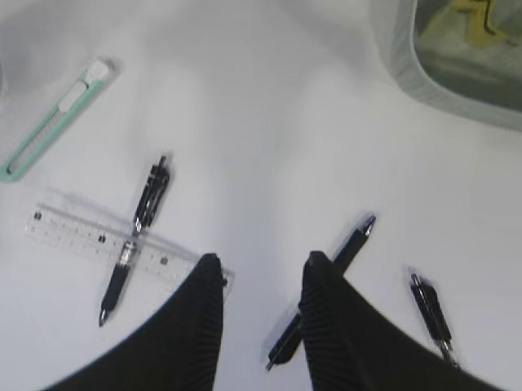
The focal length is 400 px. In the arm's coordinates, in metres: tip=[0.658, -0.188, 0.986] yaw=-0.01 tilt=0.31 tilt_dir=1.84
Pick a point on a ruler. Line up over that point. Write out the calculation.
Ruler: at (57, 228)
Going straight down, the gripper lands at: (275, 179)
Offset right in the picture ≈ -0.166 m
Offset up in the picture ≈ -0.037 m
Picture right, in the arm's axes = (cos(yaw), sin(yaw)) = (cos(-0.01), sin(-0.01)) = (1.000, -0.010)
Picture up, in the arm's axes = (-sin(yaw), cos(yaw)) = (0.010, 1.000)
Move = offset right × picture right + offset up × picture up = -0.166 × (1.000, -0.010) + (-0.037) × (0.010, 1.000) = (-0.166, -0.035) m
New position = tip + move = (0.658, -0.188) + (-0.166, -0.035) = (0.492, -0.223) m
Length of the move = √((-0.166)² + (-0.035)²) = 0.170 m
Already lined up (within 0.02 m)? 0.170 ≥ 0.02, so no
